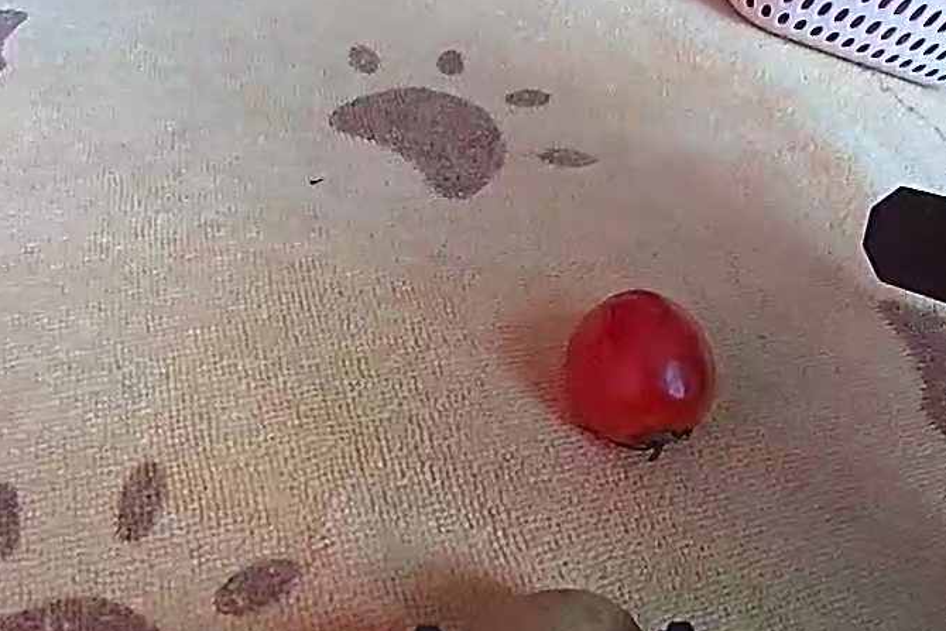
(1) Planning a pinch grasp on the red tomato: how wide is it (cm)? Roughly is fine. Tell me briefly.
Solution: Somewhere near 3 centimeters.
(2) Camera-to-red tomato range (cm)? Roughly is fine. Tell me briefly.
Solution: Maybe 15 centimeters.
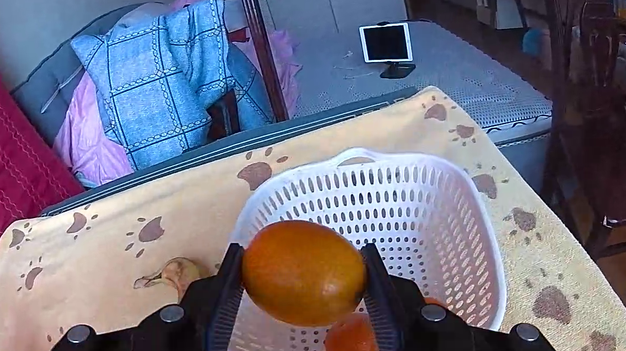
(3) Planning a pinch grasp on the brownish fruit at column 301, row 271: how wide is it (cm)? Roughly is fine. Tell me briefly.
Solution: Somewhere near 4 centimeters.
(4) Camera-to-brownish fruit at column 301, row 271 range (cm)? Roughly is fine. Tell me briefly.
Solution: Maybe 10 centimeters.
